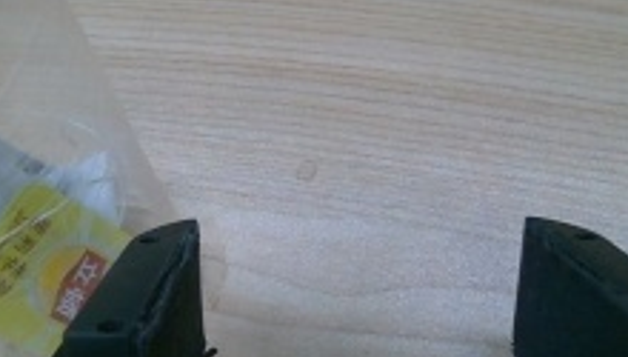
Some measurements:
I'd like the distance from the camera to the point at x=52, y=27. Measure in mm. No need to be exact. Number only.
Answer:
187
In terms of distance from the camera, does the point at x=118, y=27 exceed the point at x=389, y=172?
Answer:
yes
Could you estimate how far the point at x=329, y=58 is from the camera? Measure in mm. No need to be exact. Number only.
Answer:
162
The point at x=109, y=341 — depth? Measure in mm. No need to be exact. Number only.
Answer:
65
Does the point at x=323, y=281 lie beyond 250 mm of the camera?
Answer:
no
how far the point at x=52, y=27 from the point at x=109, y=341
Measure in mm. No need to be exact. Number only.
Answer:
149
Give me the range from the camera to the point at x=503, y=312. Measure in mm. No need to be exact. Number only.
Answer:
120
